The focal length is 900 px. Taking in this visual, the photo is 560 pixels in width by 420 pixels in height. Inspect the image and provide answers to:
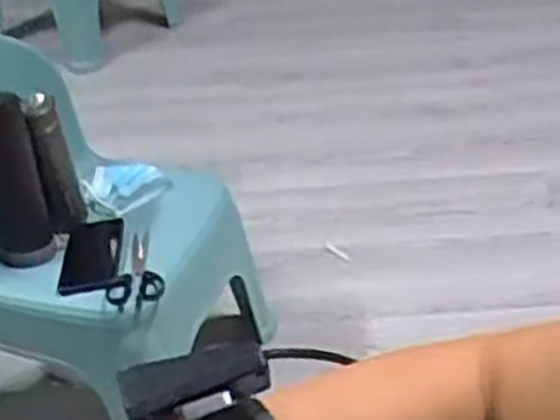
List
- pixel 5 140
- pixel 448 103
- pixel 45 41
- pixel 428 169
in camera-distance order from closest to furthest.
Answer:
pixel 5 140 < pixel 428 169 < pixel 448 103 < pixel 45 41

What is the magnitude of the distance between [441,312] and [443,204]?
1.158ft

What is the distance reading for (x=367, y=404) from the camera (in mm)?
385

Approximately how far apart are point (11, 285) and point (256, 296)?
479mm

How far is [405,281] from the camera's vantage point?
1676mm

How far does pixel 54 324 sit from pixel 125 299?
11.7cm

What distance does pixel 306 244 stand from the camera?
1.777 m

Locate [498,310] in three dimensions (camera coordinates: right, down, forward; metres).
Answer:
(0.402, 0.184, 1.664)

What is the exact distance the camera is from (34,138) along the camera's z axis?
3.962ft

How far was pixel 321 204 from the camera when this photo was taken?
1898 mm

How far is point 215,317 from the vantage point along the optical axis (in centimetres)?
151.3

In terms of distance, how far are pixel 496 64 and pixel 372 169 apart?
24.99 inches

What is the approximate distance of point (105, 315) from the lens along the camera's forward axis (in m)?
1.143

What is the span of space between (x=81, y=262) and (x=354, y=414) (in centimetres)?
97.0

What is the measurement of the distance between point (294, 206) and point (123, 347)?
77.6 centimetres

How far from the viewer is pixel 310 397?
0.394 metres

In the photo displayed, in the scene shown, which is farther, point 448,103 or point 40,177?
point 448,103

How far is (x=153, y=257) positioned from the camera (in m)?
1.412

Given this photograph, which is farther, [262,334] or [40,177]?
[262,334]

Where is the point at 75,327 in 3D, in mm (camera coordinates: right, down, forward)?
(-265, 152, 1164)

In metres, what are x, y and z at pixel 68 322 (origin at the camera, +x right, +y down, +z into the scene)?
(-0.276, 0.147, 1.170)

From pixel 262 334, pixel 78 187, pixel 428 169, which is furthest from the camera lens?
pixel 428 169

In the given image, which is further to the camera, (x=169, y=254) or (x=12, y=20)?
(x=12, y=20)
